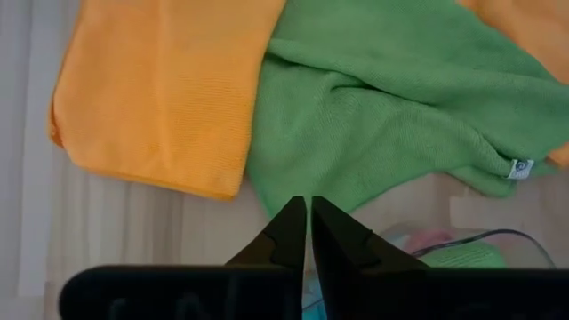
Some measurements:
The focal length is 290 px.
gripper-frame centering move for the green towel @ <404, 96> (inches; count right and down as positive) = (3.6, -1.0)
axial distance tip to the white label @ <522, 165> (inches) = 5.3
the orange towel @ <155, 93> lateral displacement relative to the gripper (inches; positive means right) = -4.6
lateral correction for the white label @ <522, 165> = right
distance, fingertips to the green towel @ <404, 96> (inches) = 7.2
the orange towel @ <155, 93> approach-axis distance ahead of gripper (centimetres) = 14.0
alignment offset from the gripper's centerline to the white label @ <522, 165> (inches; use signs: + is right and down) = (7.6, 1.2)
